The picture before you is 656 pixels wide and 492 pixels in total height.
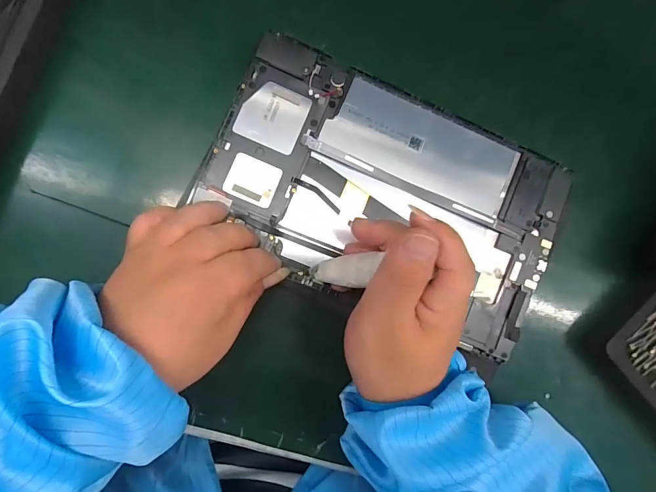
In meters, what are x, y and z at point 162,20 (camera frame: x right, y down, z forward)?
(-0.117, -0.159, 0.259)

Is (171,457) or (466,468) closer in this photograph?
(466,468)

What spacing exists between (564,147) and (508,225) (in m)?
0.10

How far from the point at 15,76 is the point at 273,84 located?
0.531 feet

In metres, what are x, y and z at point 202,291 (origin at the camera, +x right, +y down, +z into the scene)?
(-0.062, 0.022, 0.183)

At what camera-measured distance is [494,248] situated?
0.26 metres

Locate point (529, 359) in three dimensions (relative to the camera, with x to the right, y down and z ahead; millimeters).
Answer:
(157, 88, 287)

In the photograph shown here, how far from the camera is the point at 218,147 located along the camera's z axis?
241mm

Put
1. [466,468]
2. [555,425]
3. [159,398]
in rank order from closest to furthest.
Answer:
[159,398] < [466,468] < [555,425]

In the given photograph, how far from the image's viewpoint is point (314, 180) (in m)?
0.25

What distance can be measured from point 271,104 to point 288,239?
0.296 feet

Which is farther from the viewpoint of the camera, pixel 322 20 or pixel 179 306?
pixel 322 20

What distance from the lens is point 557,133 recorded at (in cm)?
29.7

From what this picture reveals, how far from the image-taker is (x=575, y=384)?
29.0cm

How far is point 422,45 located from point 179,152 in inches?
8.39

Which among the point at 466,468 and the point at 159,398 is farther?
the point at 466,468

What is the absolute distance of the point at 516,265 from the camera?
258 mm

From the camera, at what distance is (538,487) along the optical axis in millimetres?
200

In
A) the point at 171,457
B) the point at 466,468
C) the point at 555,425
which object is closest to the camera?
the point at 466,468

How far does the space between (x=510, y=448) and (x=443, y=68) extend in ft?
0.89

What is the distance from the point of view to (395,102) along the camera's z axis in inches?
10.04

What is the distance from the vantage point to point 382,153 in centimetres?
25.2

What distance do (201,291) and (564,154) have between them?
0.948 feet
